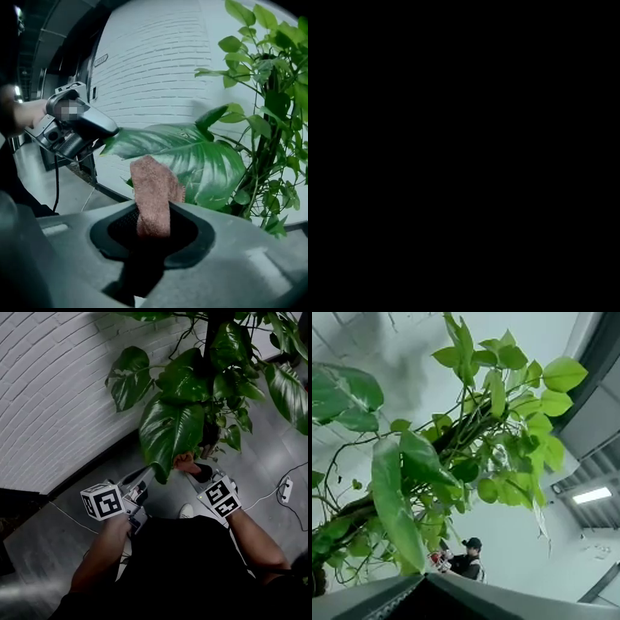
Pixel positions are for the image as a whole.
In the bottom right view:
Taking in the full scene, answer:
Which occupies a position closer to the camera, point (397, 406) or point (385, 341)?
point (385, 341)

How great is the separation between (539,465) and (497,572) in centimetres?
415.0

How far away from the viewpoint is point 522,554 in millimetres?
3997

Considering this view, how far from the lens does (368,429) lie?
272mm

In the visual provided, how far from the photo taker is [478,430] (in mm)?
581

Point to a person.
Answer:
(465, 560)

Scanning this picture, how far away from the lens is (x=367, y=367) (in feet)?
1.611

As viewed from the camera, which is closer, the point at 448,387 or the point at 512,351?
the point at 512,351

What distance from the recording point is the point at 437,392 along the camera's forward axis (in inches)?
32.42

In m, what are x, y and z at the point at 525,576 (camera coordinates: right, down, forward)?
(1.450, 2.489, 3.799)

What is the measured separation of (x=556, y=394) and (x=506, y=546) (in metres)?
4.099

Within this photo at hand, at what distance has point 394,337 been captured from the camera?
18.94 inches

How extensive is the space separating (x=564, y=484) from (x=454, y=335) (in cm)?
449.9

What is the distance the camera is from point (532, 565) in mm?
3893

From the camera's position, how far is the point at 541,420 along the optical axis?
0.666 m

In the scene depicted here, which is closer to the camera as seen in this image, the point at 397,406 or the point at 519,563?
the point at 397,406

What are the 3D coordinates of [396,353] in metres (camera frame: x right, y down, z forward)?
(-0.212, -0.378, 0.533)

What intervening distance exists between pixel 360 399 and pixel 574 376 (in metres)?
0.565
